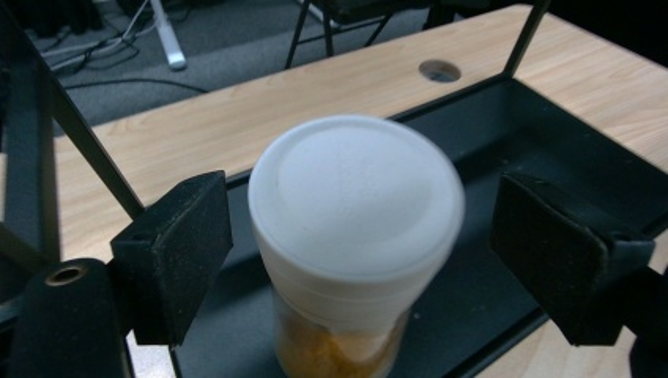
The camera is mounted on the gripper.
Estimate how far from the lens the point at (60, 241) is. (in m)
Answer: 0.101 meters.
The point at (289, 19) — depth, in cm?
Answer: 180.9 centimeters.
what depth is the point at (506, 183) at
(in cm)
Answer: 9.4 centimeters.
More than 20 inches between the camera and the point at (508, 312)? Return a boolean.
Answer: False
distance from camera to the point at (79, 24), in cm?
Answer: 163.6 centimeters.
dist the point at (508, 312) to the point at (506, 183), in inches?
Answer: 5.9 inches.
